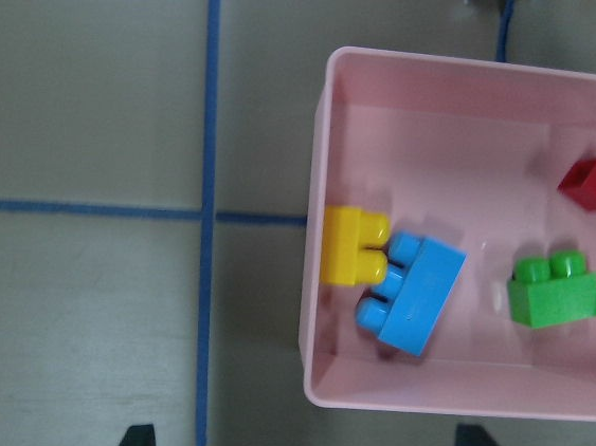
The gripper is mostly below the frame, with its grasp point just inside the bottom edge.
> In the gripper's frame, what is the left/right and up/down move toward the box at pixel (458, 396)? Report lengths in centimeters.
Right: 12.3 cm / down: 6.7 cm
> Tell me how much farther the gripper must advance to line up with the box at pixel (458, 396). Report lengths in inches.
7.5 in
